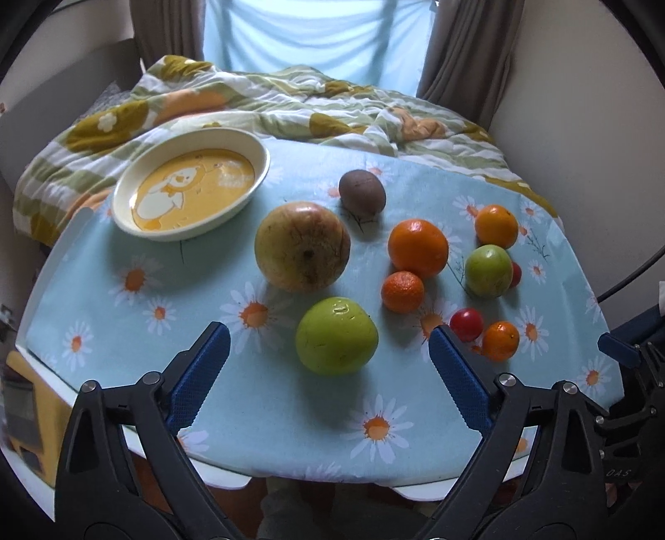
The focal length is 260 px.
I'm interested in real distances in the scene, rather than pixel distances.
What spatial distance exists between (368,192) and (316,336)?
6.34 inches

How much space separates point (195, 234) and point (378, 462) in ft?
0.81

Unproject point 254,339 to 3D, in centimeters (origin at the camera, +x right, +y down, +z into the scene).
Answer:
(-6.0, 6.7, 18.7)

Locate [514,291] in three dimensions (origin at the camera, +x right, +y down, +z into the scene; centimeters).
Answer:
(21.5, 4.4, 24.3)

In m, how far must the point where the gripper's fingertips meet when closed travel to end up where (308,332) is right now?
0.03

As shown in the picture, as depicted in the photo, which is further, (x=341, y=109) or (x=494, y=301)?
(x=341, y=109)

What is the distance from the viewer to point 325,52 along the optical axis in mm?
1132

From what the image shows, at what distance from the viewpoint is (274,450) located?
13.7 cm

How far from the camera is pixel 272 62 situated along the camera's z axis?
46.26 inches

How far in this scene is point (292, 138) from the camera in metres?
0.70

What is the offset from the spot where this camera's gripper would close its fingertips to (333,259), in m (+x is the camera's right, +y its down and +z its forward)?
(0.002, -0.031, 0.055)

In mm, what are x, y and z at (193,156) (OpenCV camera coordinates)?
(-194, -136, 305)

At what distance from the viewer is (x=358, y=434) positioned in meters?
0.15

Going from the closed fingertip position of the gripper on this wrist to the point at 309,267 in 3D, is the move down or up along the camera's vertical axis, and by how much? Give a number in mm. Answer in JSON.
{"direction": "up", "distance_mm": 25}

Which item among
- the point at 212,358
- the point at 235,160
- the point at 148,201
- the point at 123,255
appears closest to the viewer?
the point at 212,358

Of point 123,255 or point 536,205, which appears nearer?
point 123,255

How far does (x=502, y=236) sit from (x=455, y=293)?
0.09m

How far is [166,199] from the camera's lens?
25.4 centimetres

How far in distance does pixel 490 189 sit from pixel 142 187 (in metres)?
0.52

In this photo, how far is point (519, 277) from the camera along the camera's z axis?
231mm

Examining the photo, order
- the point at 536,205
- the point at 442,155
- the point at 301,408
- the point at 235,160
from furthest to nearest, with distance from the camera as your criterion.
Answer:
the point at 442,155
the point at 536,205
the point at 235,160
the point at 301,408

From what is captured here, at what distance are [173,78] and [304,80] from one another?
0.58 meters

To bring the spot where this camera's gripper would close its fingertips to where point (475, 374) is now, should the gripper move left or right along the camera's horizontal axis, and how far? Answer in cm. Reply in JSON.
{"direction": "right", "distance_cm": 5.1}

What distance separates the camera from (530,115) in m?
0.75

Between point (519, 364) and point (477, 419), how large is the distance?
7.85 inches

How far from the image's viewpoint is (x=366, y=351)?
0.15m
